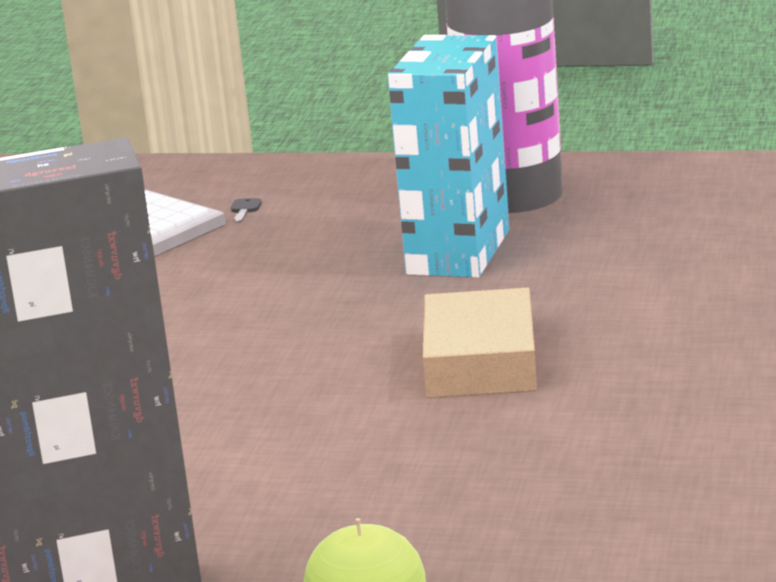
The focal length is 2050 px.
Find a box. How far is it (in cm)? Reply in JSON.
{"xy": [449, 154], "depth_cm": 156.6}
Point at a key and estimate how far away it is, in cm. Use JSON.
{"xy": [245, 208], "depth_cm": 177.4}
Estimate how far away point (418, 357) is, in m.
1.483
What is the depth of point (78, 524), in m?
1.159
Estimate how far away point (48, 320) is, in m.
1.109
